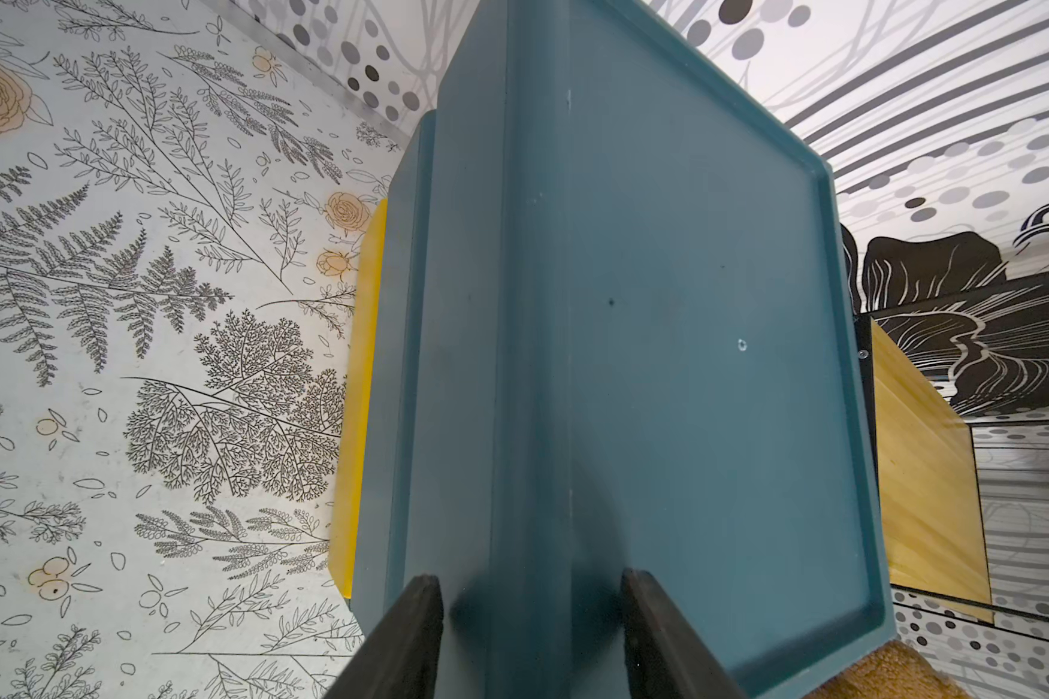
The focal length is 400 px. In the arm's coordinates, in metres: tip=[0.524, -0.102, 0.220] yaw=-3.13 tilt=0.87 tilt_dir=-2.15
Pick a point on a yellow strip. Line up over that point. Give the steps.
Yellow strip: pixel (350, 465)
Spot straight below the gripper: (523, 588)
Error right in the picture ~ -0.011 m
Error up in the picture ~ 0.024 m
Picture right, in the arm's axes = (cos(yaw), sin(yaw)) = (cos(-3.13), sin(-3.13)) = (-1.000, -0.012)
Picture up, in the arm's axes = (-sin(yaw), cos(yaw)) = (0.012, -1.000)
Move = error right * picture right + error up * picture up = -0.011 * (-1.000, -0.012) + 0.024 * (0.012, -1.000) = (0.011, -0.024) m
Goal = tip + move = (0.524, -0.102) + (0.011, -0.024) = (0.535, -0.126) m
Length of the move = sqrt(0.011**2 + (-0.024)**2) = 0.026 m
Lined up before moving (within 0.02 m)? 0.026 >= 0.02, so no
